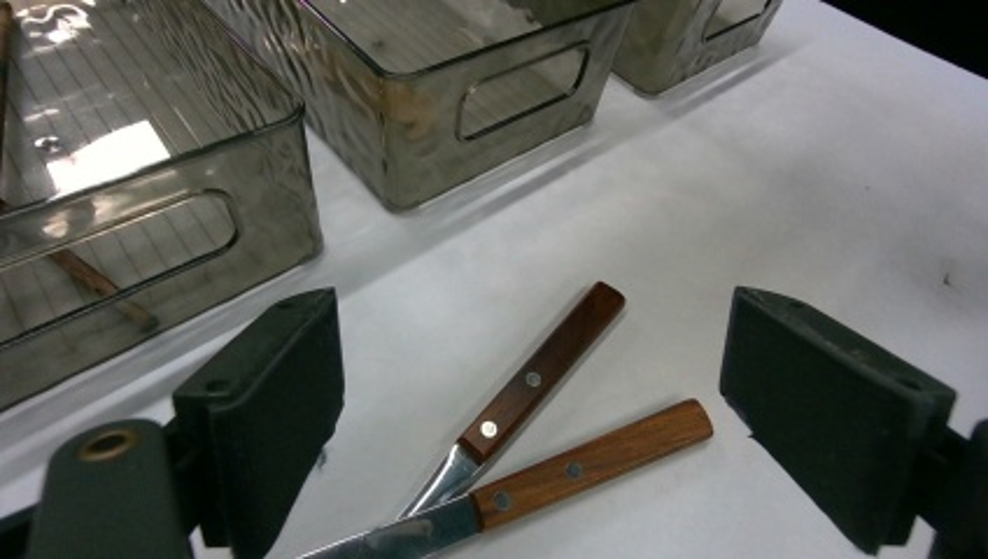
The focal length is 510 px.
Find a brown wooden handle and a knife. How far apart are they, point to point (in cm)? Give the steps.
Brown wooden handle: pixel (676, 427), depth ≈ 19.2 cm
Knife: pixel (420, 534), depth ≈ 16.2 cm
Difference in the image plane ≈ 9.6 cm
Depth difference = 19.2 - 16.2 = 3.0 cm
Straight-line distance = √(difference in the image plane² + depth difference²) = √(9.6² + 3.0²) = 10.1 cm
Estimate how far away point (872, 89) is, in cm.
38.3
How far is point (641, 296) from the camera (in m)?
0.238
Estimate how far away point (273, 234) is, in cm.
19.7
